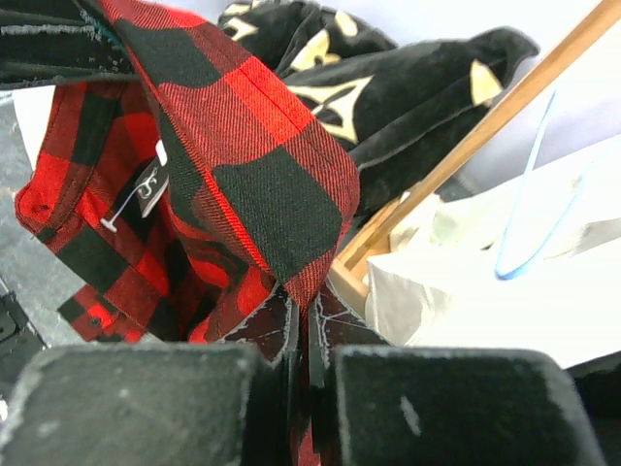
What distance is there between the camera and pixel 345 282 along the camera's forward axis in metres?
0.537

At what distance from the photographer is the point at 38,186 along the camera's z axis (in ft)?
0.649

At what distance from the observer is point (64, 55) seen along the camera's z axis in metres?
0.159

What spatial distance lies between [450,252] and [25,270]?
59.1 centimetres

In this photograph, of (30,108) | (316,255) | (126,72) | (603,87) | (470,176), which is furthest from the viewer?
(470,176)

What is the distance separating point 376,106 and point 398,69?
0.066 meters

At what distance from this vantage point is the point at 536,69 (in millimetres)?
289

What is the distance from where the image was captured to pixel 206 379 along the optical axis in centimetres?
3.3

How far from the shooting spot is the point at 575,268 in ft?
0.856

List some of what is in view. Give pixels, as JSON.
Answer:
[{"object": "thin blue wire hanger", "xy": [508, 275]}]

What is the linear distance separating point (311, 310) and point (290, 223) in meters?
0.029

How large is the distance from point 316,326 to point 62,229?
18.9 centimetres

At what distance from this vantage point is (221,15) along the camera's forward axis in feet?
2.508

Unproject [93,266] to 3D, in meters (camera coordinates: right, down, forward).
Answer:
(-0.131, 0.019, 0.227)

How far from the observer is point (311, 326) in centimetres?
8.8

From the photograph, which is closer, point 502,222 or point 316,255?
point 316,255

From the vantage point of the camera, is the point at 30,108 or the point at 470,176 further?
the point at 470,176

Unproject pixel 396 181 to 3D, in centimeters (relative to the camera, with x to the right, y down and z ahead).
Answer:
(12.9, -8.0, 57.0)
